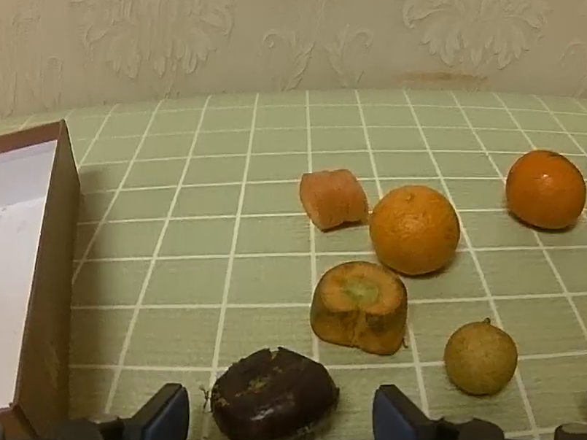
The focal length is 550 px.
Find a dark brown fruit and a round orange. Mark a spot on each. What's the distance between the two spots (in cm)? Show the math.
Dark brown fruit: at (275, 396), depth: about 15.3 cm
Round orange: at (413, 222), depth: about 22.1 cm
Difference in the image plane: about 7.8 cm
Depth difference = 22.1 - 15.3 = 6.8 cm
Distance = sqrt(difference in the image plane^2 + depth difference^2) = sqrt(7.8^2 + 6.8^2) = 10.3 cm
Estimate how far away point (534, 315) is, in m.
0.213
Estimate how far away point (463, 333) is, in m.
0.178
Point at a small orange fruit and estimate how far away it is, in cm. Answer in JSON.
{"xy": [546, 185], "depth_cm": 24.5}
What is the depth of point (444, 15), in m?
0.399
